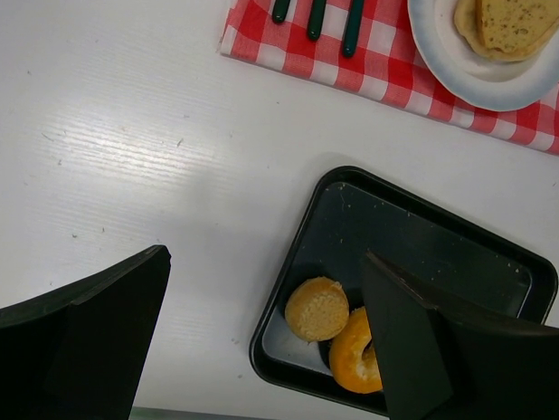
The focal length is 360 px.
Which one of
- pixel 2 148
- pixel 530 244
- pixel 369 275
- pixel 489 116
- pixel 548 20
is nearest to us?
pixel 369 275

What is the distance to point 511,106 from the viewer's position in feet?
1.23

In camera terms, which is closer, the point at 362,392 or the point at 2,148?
the point at 2,148

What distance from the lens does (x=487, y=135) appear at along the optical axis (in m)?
0.42

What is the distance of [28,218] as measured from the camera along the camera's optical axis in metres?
0.32

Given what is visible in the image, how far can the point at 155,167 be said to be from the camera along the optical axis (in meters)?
0.34

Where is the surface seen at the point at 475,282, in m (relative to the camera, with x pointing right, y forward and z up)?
(0.242, 0.436, -0.090)

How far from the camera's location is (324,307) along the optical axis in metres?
0.35

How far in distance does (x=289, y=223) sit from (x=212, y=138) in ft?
0.39

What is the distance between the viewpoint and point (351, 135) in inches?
15.16

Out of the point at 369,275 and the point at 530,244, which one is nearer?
the point at 369,275

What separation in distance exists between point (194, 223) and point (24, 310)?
10.96 inches

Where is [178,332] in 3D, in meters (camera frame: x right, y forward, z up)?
(-0.103, 0.360, -0.126)

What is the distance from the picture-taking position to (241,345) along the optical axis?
0.38 m

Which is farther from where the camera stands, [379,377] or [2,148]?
[379,377]

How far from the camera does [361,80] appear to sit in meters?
0.37

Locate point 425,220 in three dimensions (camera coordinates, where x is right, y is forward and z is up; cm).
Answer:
(17.0, 41.3, -1.2)

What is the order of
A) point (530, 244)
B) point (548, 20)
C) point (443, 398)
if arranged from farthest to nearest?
point (530, 244), point (548, 20), point (443, 398)

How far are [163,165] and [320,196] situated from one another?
0.16 meters

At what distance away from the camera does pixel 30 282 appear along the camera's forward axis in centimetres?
32.6

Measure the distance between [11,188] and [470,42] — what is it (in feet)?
1.58

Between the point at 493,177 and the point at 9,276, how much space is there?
0.53 meters

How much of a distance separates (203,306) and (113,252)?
104mm
